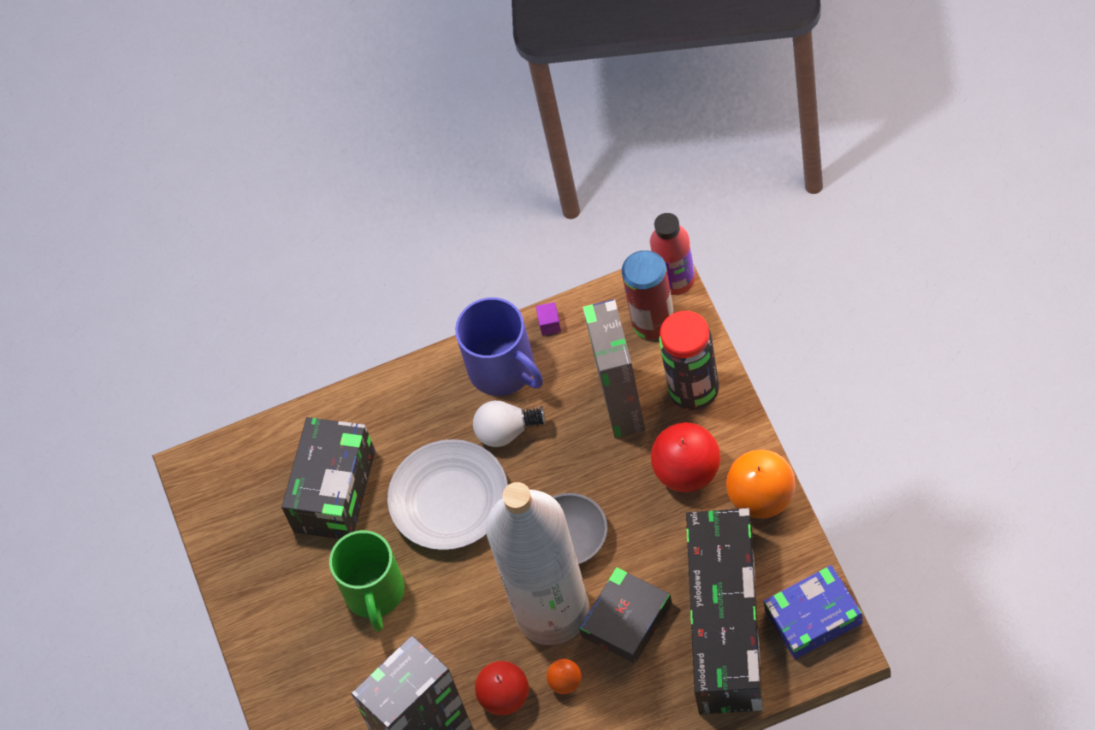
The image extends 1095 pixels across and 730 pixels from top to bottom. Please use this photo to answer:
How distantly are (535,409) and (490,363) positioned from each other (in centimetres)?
7.9

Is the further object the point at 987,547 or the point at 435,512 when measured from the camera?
the point at 987,547

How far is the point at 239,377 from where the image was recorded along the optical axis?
4375 mm

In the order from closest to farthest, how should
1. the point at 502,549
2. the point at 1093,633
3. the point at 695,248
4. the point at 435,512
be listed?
the point at 502,549
the point at 435,512
the point at 1093,633
the point at 695,248

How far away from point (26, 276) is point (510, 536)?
1.677m

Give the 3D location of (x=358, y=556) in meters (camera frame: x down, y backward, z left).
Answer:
(0.226, -3.339, 0.223)

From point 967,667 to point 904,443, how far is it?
14.36 inches

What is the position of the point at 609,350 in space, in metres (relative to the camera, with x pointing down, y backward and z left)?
(-0.017, -3.265, -0.071)

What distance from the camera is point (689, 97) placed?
4.517 metres

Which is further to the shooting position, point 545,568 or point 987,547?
point 987,547

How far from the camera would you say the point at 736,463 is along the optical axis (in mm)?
3298

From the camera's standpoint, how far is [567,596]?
319.4 centimetres

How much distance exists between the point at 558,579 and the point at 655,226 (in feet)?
1.581

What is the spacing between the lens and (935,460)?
163.86 inches

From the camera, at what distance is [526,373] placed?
11.275ft

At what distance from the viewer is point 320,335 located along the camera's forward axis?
439.3 centimetres

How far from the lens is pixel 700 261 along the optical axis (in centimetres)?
437.2

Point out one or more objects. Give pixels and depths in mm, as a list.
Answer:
- bottle (673, 252): 3402 mm
